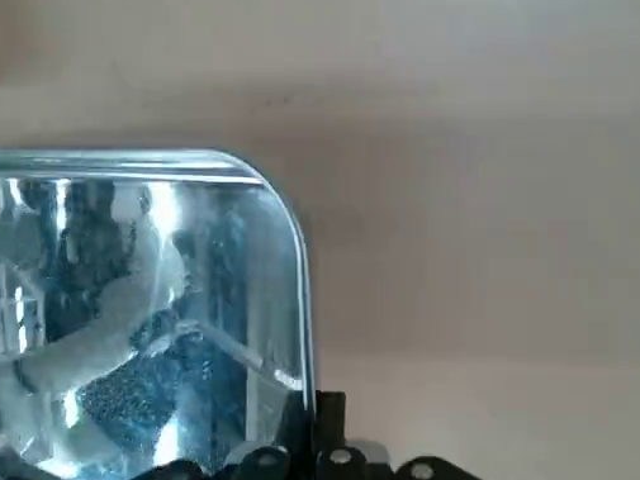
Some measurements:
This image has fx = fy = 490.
How far is the point at (74, 89) from where the picture was taken? I need it in cm. 42.8 centimetres from the camera.
Need depth of the point at (162, 0) from the camera. I need it in cm. Roughly 38.9 centimetres from the viewpoint.
How far back from the lens is the point at (102, 451)? I need it in cm. The point at (102, 451) sits about 17.7 centimetres away.
Between the point at (167, 332) and the point at (560, 418), which is further from where the shot was taken? It would be the point at (560, 418).
Depth reading at the point at (208, 423)? I need it in cm. 15.8 centimetres, roughly.
For the log: distance between the point at (167, 332) and the point at (102, 451)? I need it in cm. About 5.8 centimetres.
